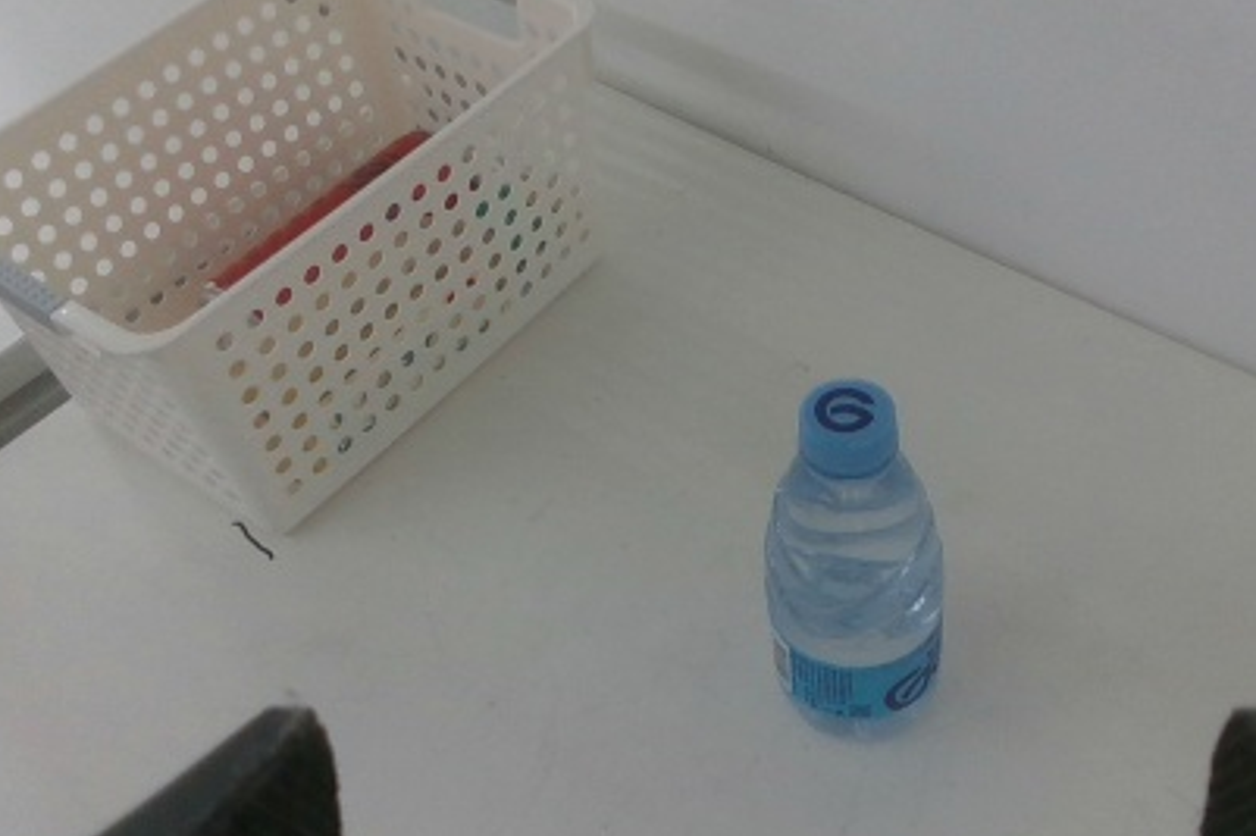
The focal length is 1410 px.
> Where would the bottle located at (859,565) land, top or bottom, once the image is given a quarter-turn counterclockwise?
Top.
> If the image were mistakenly rotated 180 degrees, which side of centre would the bottle located at (859,565) land on, left or right?
Left.
